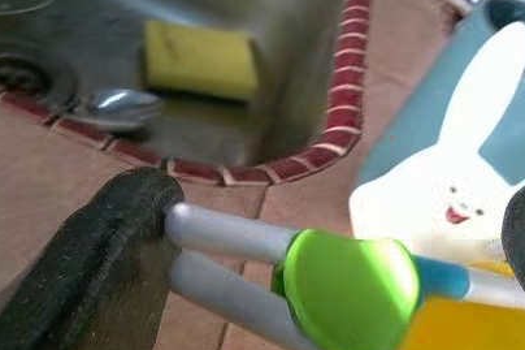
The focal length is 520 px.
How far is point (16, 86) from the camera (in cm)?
38.9
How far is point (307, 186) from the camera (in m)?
0.214
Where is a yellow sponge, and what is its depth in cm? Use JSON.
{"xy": [209, 61], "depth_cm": 46.2}
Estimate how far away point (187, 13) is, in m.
0.500
